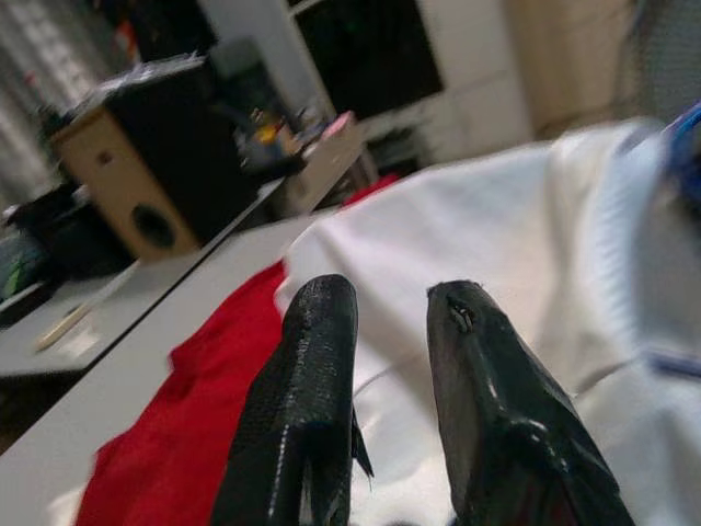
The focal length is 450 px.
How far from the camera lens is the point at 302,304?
8.2 centimetres

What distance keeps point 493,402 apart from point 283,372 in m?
0.030

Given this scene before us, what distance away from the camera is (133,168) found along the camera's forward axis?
36.22 inches

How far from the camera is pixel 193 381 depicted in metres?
0.298

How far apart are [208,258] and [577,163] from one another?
2.789 ft

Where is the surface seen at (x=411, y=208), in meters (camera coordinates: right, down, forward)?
(0.027, -0.026, 0.211)

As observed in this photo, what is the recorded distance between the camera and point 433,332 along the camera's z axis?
9.1 centimetres

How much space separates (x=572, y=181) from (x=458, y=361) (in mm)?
126

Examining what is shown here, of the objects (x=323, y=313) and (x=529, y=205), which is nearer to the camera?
(x=323, y=313)

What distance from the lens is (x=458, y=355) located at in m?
0.072

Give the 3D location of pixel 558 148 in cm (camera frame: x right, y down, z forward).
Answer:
(8.5, -4.9, 18.5)

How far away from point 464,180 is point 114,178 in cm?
95.5

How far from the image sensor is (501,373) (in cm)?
6.4

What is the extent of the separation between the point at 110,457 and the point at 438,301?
31.9 cm

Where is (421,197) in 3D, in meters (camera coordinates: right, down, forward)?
(0.031, -0.031, 0.210)

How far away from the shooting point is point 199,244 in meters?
1.002

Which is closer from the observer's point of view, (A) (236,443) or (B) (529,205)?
(A) (236,443)

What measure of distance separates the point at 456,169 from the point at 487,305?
138mm

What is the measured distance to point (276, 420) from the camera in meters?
0.059

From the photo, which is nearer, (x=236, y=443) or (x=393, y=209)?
(x=236, y=443)

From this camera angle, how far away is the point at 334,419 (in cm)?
6.0
